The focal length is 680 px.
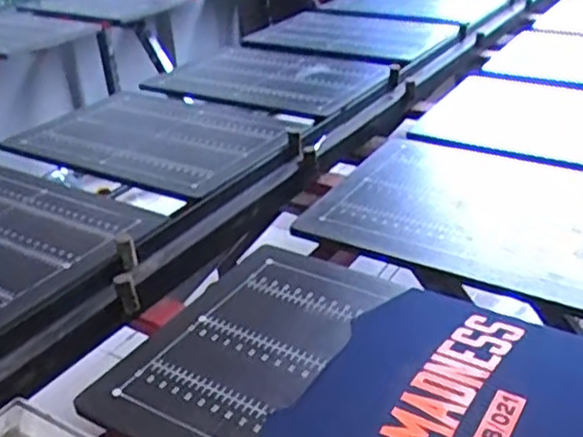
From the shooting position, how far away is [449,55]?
1.686 metres

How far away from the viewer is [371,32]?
198.5 cm

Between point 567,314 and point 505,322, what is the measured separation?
14.2 centimetres

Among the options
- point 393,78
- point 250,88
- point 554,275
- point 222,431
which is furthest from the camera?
point 250,88

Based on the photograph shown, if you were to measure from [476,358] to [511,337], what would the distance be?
0.184ft

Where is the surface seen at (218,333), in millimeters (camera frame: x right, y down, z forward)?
(-95, 149, 884)

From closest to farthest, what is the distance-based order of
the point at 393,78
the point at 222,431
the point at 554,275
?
the point at 222,431 → the point at 554,275 → the point at 393,78

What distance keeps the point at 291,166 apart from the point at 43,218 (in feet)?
1.462

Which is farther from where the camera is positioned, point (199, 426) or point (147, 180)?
point (147, 180)

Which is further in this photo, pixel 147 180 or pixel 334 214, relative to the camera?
pixel 147 180

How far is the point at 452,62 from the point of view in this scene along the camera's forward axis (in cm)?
176.2

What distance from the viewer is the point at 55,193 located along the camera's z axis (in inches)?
49.29

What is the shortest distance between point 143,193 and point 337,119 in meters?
0.429

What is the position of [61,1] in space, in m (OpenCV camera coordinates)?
(-0.863, -0.817, 2.585)

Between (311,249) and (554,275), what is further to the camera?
(311,249)

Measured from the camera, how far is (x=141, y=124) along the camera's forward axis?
1466mm

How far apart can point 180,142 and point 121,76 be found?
5.243ft

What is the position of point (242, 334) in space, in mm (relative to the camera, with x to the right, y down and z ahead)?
(-63, 149, 879)

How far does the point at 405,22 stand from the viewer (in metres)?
2.010

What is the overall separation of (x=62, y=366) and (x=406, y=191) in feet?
2.052

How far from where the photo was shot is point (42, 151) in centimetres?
143.2

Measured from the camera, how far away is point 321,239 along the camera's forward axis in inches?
42.46

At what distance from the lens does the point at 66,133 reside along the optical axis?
4.879 feet
